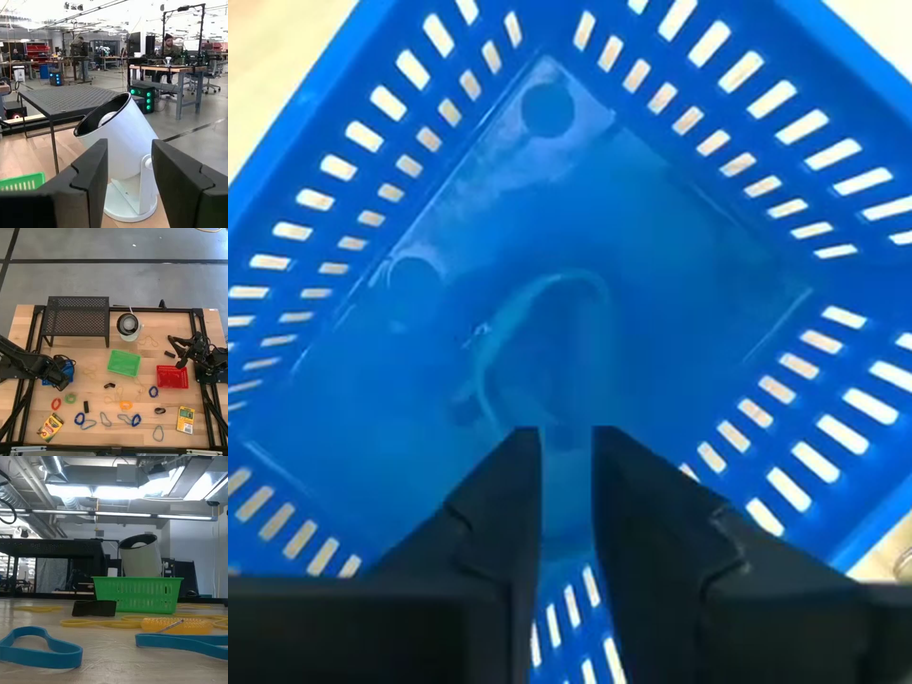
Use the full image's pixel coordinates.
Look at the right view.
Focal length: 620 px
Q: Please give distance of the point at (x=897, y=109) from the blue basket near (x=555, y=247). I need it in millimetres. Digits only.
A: 74
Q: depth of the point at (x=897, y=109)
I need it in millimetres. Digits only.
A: 91
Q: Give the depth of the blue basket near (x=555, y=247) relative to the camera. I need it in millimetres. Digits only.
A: 145
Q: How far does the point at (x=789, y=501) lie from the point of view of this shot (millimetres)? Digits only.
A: 121
